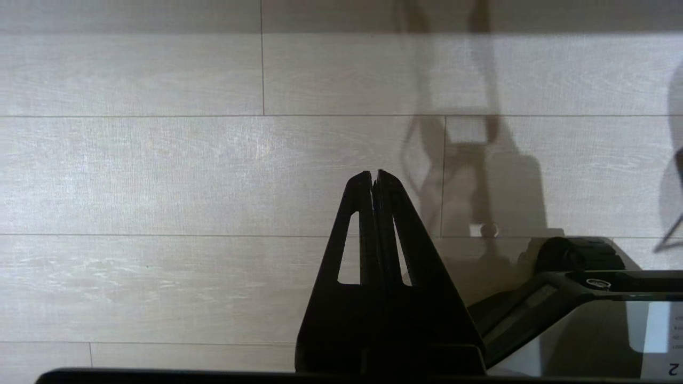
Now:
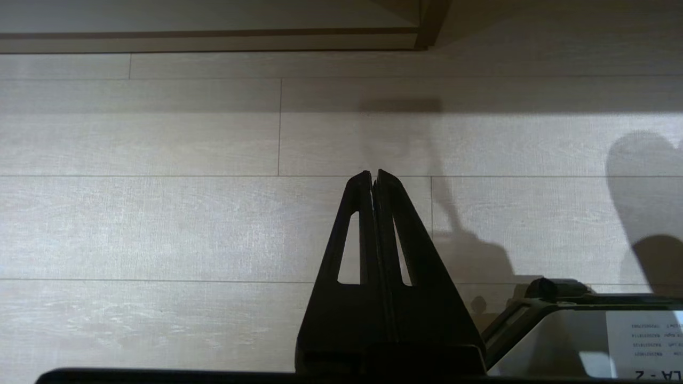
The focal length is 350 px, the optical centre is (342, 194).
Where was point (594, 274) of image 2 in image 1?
[619, 227]
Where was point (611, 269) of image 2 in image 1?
[639, 221]
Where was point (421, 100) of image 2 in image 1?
[440, 15]
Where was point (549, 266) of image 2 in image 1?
[570, 218]
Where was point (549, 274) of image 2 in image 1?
[570, 228]
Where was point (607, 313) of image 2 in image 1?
[650, 304]
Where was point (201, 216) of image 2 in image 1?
[178, 164]
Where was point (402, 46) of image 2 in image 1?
out of view
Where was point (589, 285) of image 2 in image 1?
[612, 239]
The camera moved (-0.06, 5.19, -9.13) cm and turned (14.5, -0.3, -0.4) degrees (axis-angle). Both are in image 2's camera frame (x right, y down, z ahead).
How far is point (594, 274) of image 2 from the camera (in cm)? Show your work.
In image 1: (619, 227)
Lens distortion: small
With the camera's turn undone = (619, 227) rotated by (-14.5, 0.3, 0.4) degrees = (638, 323)
Shift in y = 323 - 274 = 49 px
Pixels from centre = 323 - 194 = 129 px
Depth = (focal length × move down - pixels from centre × move ahead) / shift = (350 × 5.19 - 129 × (-9.13)) / 49 = (1816.5 - (-1177.77)) / 49 = 2994.27 / 49 = 61.1 cm
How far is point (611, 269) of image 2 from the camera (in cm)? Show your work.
In image 1: (639, 221)
Lens distortion: small
With the camera's turn undone = (639, 221) rotated by (-14.5, 0.3, 0.4) degrees = (658, 317)
Shift in y = 317 - 269 = 48 px
Pixels from centre = 317 - 194 = 123 px
Depth = (focal length × move down - pixels from centre × move ahead) / shift = (350 × 5.19 - 123 × (-9.13)) / 48 = (1816.5 - (-1122.99)) / 48 = 2939.49 / 48 = 61.2 cm
